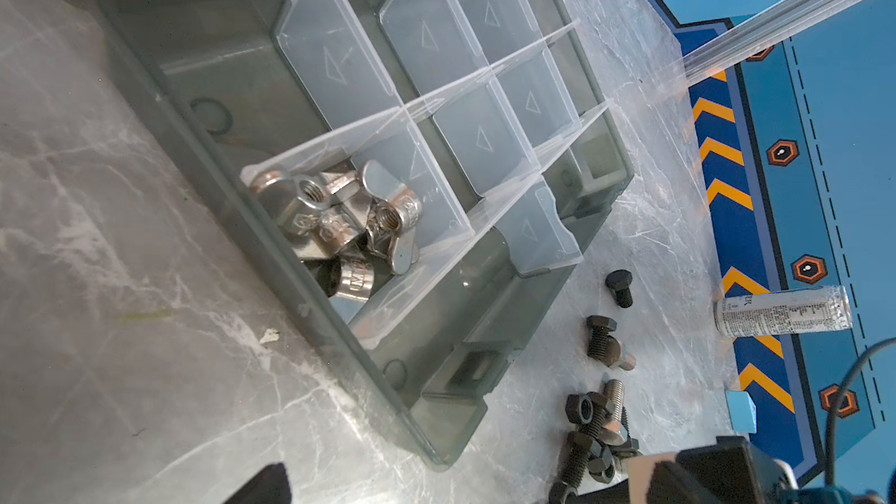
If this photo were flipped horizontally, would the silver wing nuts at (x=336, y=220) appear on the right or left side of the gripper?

Right

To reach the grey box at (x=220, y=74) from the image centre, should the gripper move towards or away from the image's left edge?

Towards

